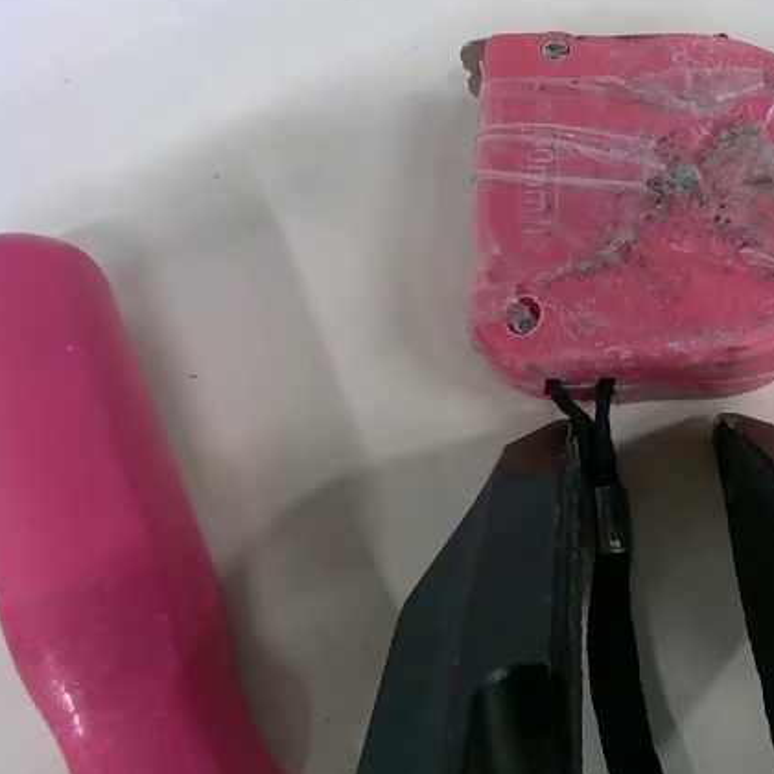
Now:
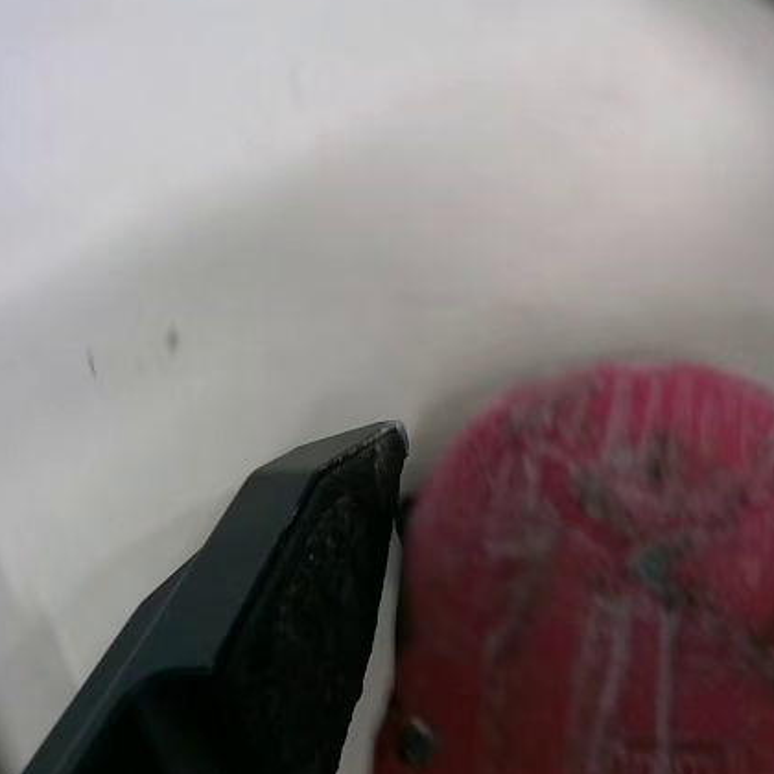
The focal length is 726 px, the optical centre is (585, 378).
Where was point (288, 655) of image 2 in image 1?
on the gripper
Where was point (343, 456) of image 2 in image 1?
on the gripper
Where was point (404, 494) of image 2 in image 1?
on the gripper
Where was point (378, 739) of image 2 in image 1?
on the gripper
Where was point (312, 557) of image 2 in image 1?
on the gripper
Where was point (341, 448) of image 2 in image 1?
on the gripper
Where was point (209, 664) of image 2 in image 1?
on the gripper
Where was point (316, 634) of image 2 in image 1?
on the gripper
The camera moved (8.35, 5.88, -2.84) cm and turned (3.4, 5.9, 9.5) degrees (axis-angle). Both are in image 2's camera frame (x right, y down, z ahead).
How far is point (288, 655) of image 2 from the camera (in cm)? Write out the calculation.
Match in image 1: it moves with the camera, so can't triangulate
Estimated depth ≈ 6.3 cm
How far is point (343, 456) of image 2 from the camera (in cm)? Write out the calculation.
Match in image 1: it moves with the camera, so can't triangulate
Estimated depth ≈ 7.9 cm
